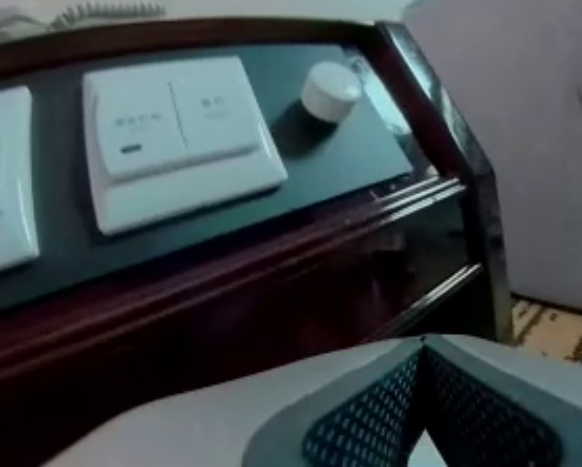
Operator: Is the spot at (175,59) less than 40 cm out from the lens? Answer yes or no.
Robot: Yes.
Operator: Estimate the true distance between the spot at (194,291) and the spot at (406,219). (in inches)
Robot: Just about 4.6 in.
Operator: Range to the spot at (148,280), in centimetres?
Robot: It's 14.2 cm away.
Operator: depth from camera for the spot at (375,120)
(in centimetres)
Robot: It's about 19.7 cm away.
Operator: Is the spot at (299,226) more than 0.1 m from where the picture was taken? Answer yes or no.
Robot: Yes.
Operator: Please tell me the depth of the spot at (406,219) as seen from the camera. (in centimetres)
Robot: Close to 17.8 cm.
